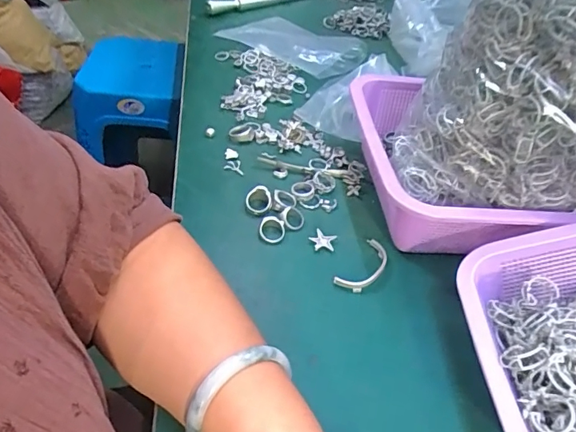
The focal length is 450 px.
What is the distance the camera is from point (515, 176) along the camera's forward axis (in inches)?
13.76

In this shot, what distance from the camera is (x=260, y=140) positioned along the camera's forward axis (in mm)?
505

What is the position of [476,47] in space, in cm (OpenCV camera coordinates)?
(13.9, -12.4, 33.5)

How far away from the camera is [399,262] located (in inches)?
16.15

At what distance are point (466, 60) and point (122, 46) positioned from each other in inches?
38.63

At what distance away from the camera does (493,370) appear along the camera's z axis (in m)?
0.29

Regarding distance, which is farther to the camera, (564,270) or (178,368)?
(564,270)

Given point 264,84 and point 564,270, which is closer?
point 564,270

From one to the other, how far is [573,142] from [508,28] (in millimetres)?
90

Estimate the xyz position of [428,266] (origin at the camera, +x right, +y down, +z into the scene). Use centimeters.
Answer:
(12.8, 4.6, 41.4)

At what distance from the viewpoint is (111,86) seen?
40.51 inches

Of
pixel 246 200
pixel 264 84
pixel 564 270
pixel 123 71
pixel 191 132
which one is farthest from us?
pixel 123 71

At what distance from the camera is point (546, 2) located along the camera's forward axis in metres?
0.28

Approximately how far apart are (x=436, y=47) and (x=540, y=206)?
355 mm

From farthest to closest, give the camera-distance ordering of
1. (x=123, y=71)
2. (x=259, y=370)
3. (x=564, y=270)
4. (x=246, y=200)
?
(x=123, y=71) > (x=246, y=200) > (x=564, y=270) > (x=259, y=370)

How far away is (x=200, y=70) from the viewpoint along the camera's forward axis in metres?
0.62

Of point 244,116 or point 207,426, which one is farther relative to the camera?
point 244,116

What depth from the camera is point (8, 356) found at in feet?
0.59

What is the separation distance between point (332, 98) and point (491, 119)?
8.93 inches

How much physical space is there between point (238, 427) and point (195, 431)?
3.1 centimetres

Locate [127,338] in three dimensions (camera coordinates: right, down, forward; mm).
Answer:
(-95, 72, 269)

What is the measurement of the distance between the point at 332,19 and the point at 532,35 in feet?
1.69

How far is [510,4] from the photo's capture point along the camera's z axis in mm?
310
